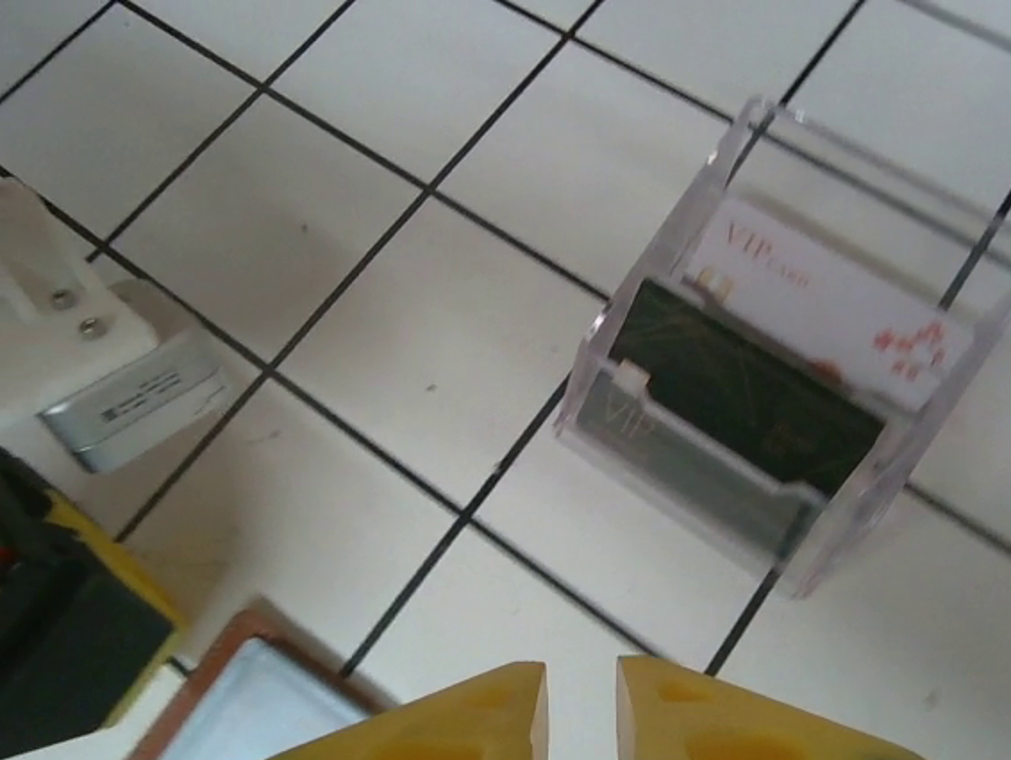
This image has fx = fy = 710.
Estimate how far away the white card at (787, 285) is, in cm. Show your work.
Physical size ~ 8.5 cm
Opposite edges: (702, 236), (944, 375)
Apparent size = sqrt((944 - 702)**2 + (375 - 236)**2) = 279 px
Distance from the camera = focal length * physical size / apparent size = 710 * 8.5 / 279 = 21.6 cm
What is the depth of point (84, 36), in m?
0.33
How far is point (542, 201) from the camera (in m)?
0.29
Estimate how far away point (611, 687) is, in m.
0.23
